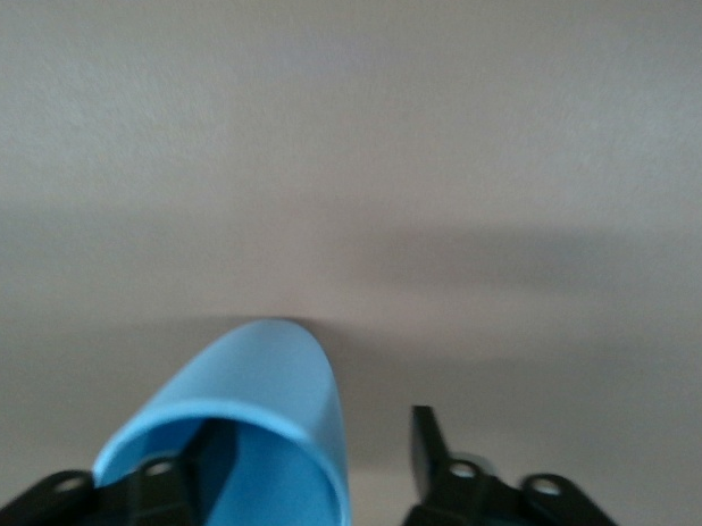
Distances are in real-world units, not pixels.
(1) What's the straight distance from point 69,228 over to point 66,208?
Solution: 1.0 centimetres
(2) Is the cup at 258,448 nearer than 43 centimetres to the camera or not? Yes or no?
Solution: Yes
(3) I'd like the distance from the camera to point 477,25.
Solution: 20.3 centimetres
